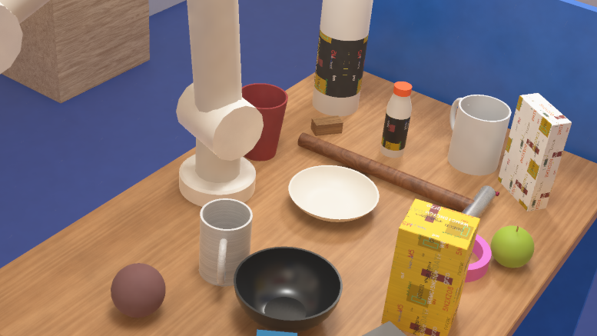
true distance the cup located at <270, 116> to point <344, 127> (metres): 0.22
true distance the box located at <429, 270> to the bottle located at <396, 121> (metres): 0.43
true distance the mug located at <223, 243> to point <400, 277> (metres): 0.24
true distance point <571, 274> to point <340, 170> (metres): 0.58
